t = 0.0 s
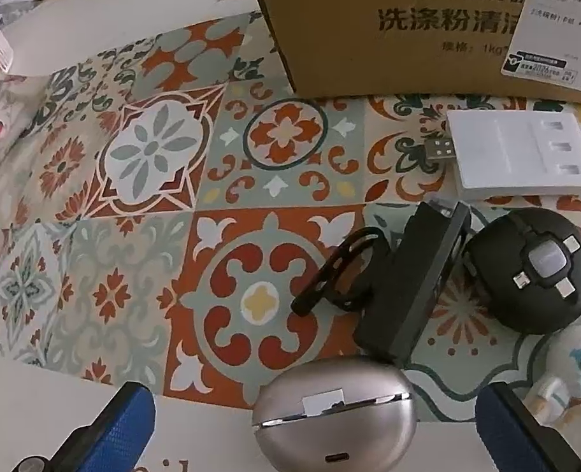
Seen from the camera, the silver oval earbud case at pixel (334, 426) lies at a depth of 125 mm.
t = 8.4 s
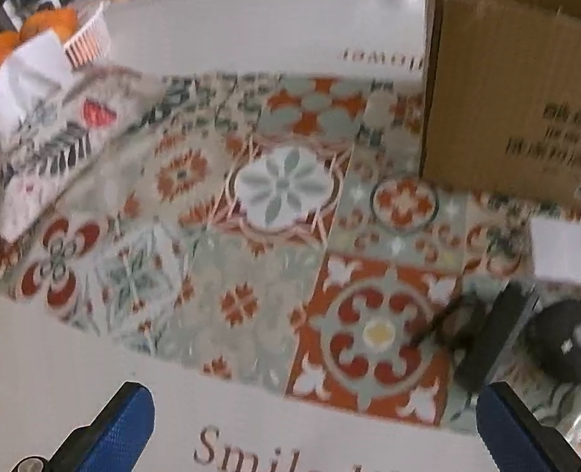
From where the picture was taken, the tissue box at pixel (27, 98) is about 308 mm away.
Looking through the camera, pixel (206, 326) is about 252 mm away.
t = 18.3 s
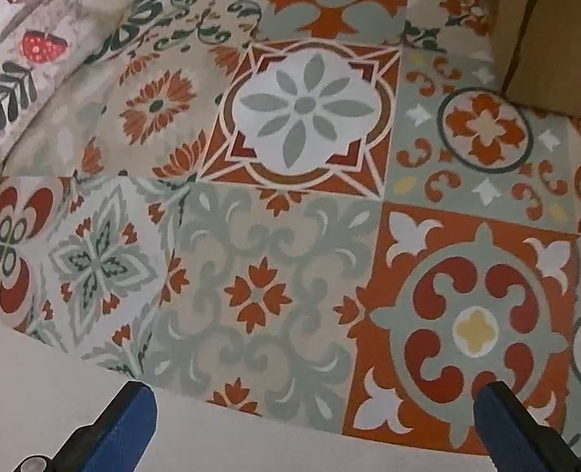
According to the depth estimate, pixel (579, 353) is 128 mm from the camera.
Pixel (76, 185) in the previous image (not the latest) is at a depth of 357 mm.
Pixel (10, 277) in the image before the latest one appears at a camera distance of 315 mm.
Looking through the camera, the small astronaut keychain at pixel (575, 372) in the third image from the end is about 112 mm away.
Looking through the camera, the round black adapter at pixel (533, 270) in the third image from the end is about 131 mm away.
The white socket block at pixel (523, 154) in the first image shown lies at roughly 163 mm from the camera.
